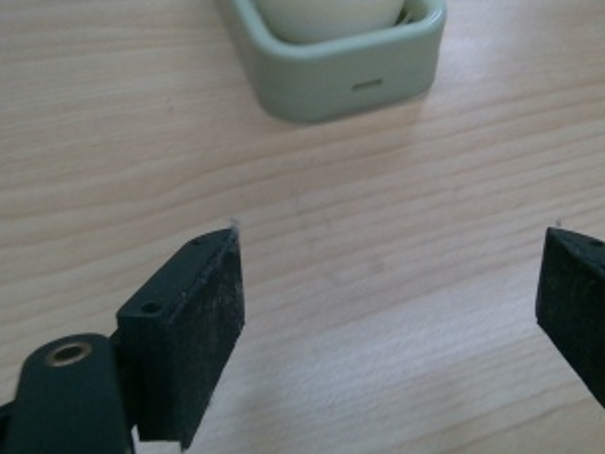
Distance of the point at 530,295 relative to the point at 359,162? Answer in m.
About 0.083 meters.

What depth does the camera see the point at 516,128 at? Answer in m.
About 0.185 meters.

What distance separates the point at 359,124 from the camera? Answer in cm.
About 18.8 centimeters.

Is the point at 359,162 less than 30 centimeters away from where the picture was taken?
Yes.

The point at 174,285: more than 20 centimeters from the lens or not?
No.

